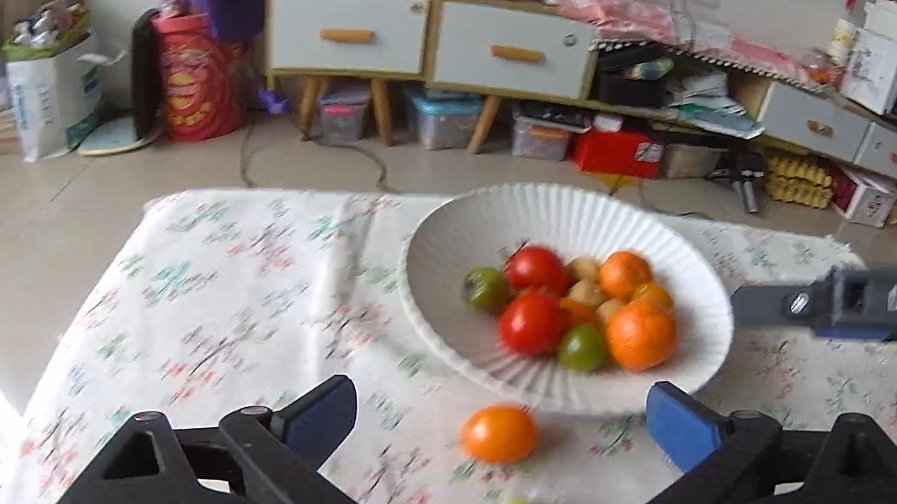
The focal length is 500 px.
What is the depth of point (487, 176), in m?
1.19
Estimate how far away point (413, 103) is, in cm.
120.1
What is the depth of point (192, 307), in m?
0.28
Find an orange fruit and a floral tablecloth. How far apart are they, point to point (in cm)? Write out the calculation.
Orange fruit: pixel (497, 433), depth ≈ 23.1 cm
Floral tablecloth: pixel (237, 295), depth ≈ 30.0 cm
Gap across the image ≈ 18.7 cm
Depth gap = 30.0 − 23.1 = 6.9 cm
Straight-line distance = √(gap across the image² + depth gap²) = √(18.7² + 6.9²) = 19.9 cm
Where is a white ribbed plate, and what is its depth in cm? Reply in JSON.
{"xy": [690, 268], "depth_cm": 33.9}
